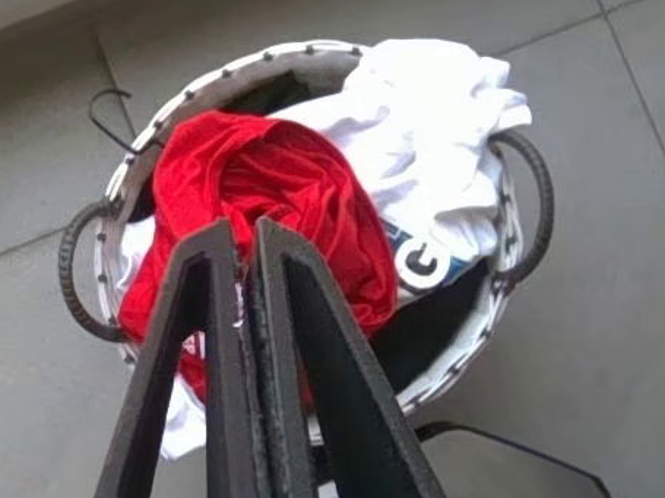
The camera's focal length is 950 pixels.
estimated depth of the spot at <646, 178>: 128.3 centimeters
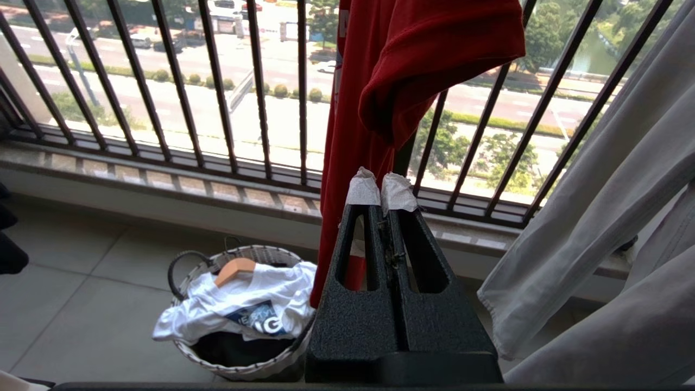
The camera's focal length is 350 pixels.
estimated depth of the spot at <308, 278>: 87.5 centimeters
